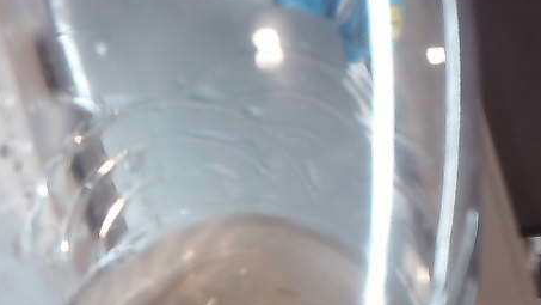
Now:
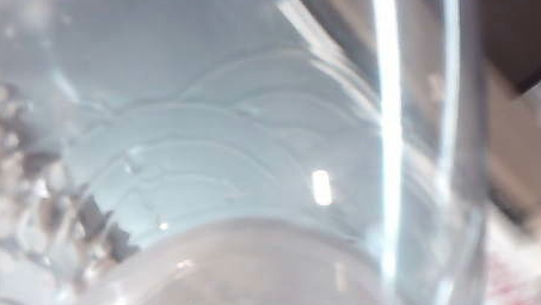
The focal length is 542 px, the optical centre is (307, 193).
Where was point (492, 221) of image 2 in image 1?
out of view
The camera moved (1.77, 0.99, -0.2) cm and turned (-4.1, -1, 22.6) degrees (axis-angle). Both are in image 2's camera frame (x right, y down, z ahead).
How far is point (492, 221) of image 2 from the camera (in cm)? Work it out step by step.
In image 1: out of view, so can't triangulate
Depth by eye ≈ 48.4 cm
